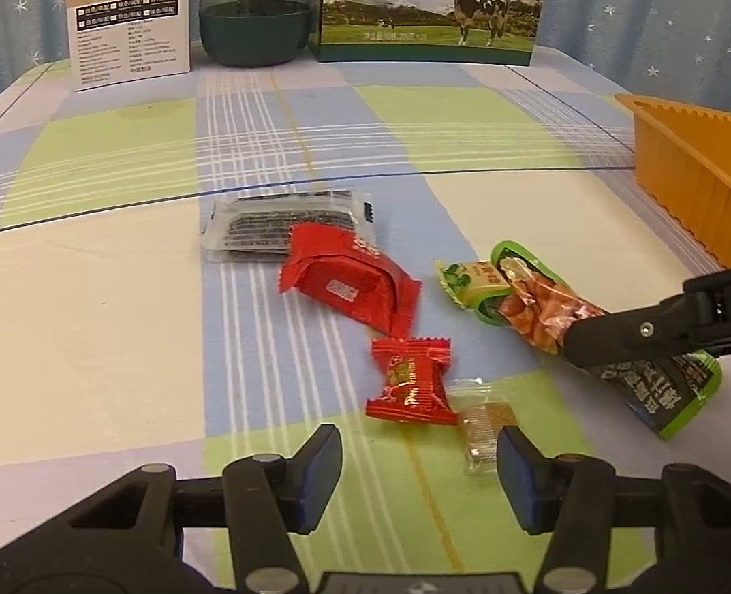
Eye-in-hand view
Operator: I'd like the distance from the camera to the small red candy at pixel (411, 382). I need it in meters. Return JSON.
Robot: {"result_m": 0.189}
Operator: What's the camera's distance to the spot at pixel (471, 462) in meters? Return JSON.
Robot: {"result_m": 0.175}
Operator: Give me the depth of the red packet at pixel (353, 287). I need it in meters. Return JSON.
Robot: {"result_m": 0.224}
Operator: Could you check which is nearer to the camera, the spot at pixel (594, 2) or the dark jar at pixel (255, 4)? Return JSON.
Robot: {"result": "dark jar at pixel (255, 4)"}
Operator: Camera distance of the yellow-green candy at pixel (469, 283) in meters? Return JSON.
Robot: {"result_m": 0.233}
